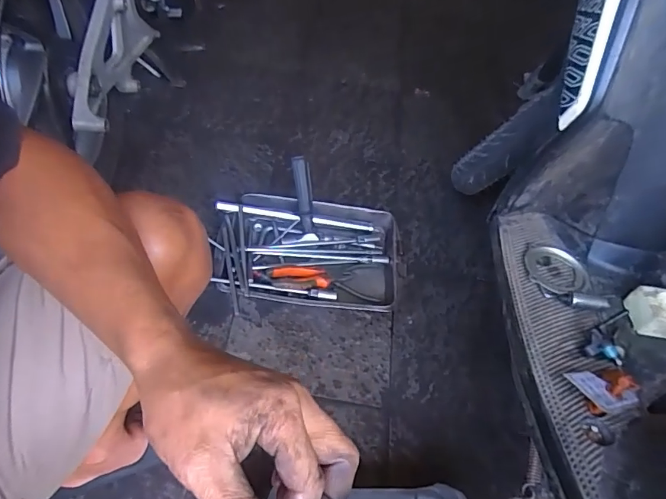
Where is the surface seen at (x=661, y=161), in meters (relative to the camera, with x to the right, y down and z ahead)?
(0.403, -0.109, 0.566)

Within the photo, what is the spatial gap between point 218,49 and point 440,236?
0.856m

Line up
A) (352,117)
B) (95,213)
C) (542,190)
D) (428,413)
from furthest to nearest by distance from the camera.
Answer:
(352,117), (428,413), (542,190), (95,213)

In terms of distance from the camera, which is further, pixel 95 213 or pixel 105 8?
pixel 105 8

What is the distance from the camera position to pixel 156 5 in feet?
2.787

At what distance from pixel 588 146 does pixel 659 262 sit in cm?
20.8

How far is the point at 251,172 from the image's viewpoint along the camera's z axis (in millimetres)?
1001

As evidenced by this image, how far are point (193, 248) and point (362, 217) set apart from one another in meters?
0.564

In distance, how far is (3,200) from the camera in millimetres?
293

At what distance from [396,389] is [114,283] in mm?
594

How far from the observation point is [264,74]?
1.236 meters

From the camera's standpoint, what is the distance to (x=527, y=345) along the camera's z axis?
0.541 meters

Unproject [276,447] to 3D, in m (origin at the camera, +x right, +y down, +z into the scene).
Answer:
(-0.029, 0.102, 0.220)

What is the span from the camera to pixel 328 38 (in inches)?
57.64

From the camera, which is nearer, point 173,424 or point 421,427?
point 173,424

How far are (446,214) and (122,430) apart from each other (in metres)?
0.753

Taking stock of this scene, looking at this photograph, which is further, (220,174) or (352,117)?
(352,117)

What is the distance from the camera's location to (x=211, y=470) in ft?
0.702

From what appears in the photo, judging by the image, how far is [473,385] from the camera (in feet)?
2.541

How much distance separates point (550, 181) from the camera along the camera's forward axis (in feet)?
2.129

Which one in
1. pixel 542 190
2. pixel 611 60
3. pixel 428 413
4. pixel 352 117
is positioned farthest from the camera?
pixel 352 117

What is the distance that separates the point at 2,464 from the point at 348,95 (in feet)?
3.573

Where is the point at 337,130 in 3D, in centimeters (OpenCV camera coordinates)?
(1.0, -30.1, 111.2)
